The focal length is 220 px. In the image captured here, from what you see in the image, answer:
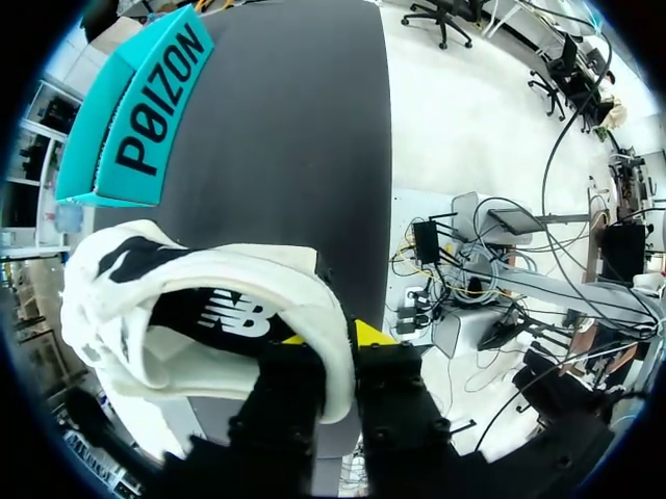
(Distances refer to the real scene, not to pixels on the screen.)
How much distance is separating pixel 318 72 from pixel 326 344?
16.74 inches

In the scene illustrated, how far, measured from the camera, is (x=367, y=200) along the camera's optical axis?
1.066 feet

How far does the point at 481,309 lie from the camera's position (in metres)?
0.861

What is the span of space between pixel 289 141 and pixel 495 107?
1800 mm

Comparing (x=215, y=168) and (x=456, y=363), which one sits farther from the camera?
(x=456, y=363)

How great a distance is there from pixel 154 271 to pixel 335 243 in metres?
0.263

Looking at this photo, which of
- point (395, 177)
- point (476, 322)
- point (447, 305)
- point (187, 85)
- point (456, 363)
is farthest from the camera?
point (456, 363)

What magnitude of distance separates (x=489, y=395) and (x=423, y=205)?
5.917ft

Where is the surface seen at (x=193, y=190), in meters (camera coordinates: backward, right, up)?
(-0.303, -0.244, 0.091)

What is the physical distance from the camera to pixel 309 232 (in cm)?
32.0

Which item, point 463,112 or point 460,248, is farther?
point 463,112

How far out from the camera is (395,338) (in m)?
1.008

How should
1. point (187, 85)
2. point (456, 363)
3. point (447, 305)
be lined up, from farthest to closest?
point (456, 363), point (447, 305), point (187, 85)

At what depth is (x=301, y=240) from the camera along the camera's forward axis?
0.320 m

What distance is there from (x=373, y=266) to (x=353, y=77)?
0.341 m

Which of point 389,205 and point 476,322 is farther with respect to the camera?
point 476,322

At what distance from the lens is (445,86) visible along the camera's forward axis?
1.095 metres

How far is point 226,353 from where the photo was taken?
0.107m

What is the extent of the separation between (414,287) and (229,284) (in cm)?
102.3

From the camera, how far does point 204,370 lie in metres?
0.094

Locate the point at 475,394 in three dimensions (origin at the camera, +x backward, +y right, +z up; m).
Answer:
(-1.215, 1.124, -1.230)

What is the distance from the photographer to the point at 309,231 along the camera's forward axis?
320 mm

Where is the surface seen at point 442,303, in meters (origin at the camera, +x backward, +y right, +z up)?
(-0.989, 0.528, -0.294)
